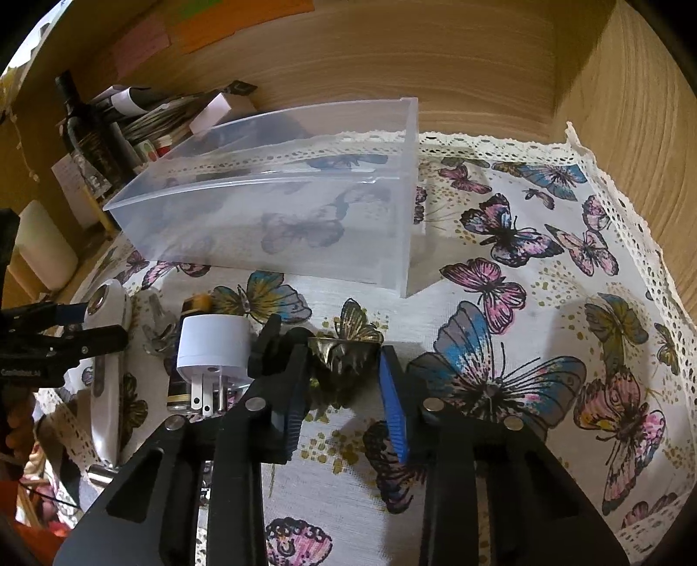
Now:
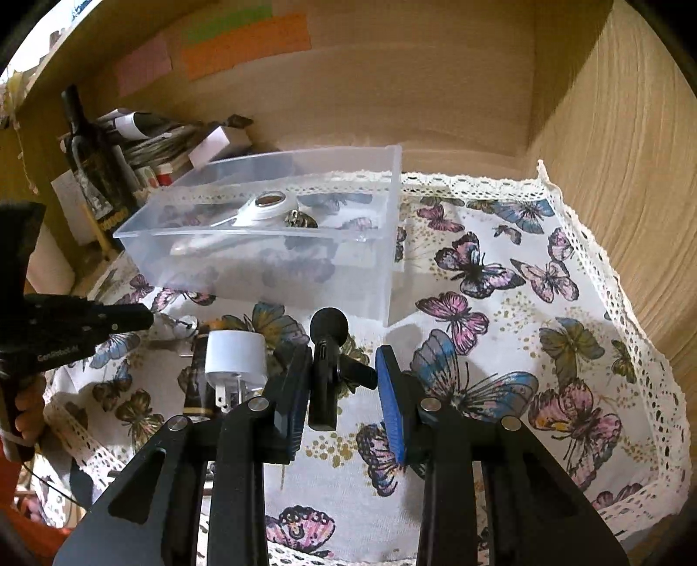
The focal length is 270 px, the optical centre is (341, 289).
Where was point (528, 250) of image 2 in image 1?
[562, 217]
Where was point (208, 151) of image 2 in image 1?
[209, 119]
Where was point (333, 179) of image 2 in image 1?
[343, 140]
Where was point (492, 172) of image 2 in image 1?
[516, 136]
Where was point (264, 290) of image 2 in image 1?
[263, 258]
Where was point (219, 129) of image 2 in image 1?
[220, 95]
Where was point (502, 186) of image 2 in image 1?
[530, 149]
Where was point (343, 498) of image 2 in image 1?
[344, 512]
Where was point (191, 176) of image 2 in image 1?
[191, 144]
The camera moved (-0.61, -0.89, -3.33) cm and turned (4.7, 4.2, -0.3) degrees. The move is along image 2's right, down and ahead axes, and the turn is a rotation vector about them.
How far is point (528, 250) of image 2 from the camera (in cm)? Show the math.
In image 1: (562, 217)
Lens distortion: too large to triangulate
Depth by eye ≈ 22.3 cm
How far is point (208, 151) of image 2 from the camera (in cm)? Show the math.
In image 1: (209, 119)
Lens distortion: too large to triangulate
Depth by eye ≈ 31.2 cm
